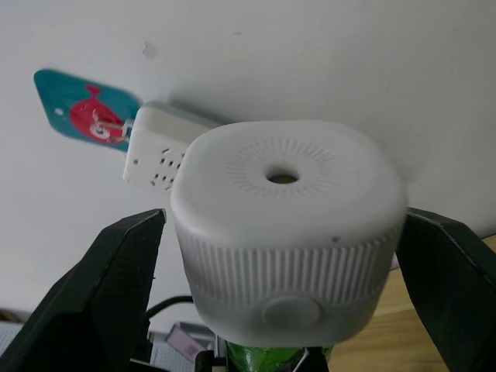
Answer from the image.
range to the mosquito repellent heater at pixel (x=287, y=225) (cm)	6.3
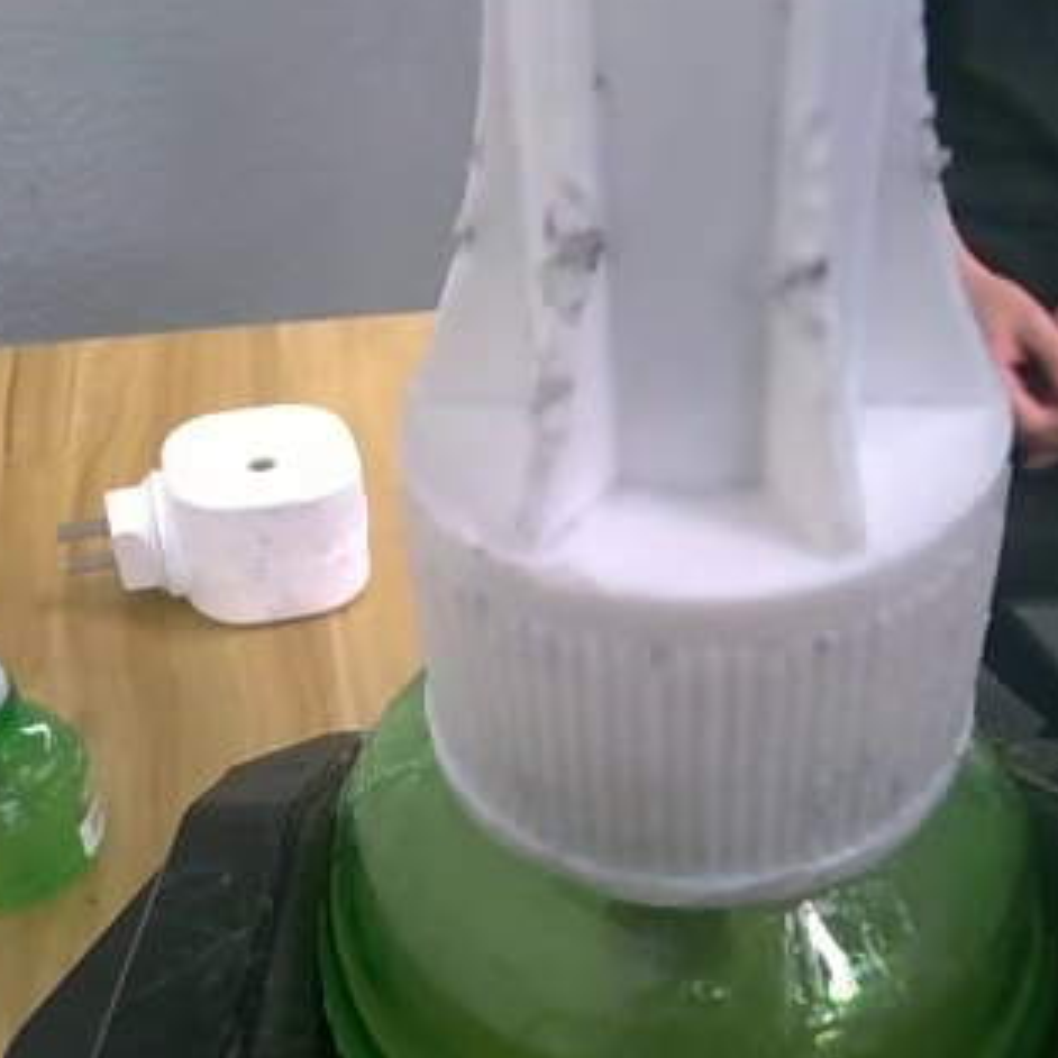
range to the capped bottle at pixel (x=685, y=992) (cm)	6.3
